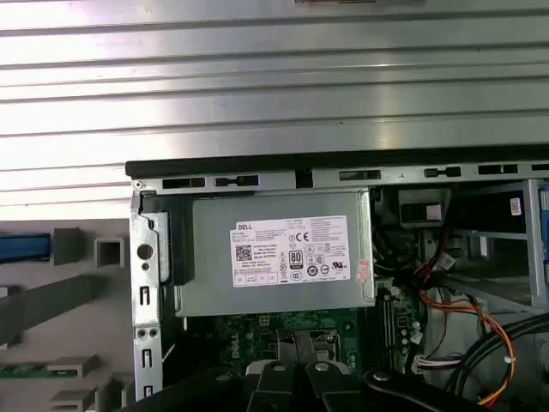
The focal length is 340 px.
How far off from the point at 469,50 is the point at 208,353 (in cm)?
43.3

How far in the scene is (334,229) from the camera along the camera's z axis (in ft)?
0.734

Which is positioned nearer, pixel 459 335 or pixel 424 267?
pixel 424 267

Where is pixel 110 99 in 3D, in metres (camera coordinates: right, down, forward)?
(-0.187, -0.126, 0.382)

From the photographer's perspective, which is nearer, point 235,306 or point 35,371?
point 235,306

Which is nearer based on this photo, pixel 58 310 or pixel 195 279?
pixel 195 279

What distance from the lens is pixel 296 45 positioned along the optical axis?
0.389 meters

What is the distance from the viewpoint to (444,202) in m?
0.227

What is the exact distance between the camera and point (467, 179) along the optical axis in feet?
0.715

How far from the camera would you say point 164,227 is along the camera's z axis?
0.209 meters

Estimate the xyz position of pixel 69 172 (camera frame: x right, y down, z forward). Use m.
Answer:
(-0.232, -0.043, 0.379)

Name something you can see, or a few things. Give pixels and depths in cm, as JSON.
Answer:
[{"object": "blue strip", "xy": [25, 247], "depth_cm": 30.1}, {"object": "power supply", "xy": [274, 252], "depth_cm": 22.3}]

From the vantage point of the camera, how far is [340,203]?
224mm

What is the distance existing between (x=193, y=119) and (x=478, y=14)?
35.5 centimetres

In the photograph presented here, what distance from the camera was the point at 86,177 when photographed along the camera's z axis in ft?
1.244

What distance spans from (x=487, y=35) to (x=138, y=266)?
0.451 meters

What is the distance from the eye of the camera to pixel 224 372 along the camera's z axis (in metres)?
0.103

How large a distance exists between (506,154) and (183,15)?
35.8cm
